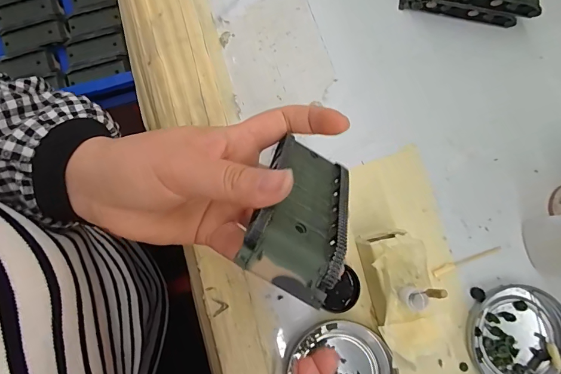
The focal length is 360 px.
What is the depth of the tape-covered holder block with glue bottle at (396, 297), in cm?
25.8
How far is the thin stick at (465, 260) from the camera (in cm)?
28.4
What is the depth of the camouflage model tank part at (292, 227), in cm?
18.9
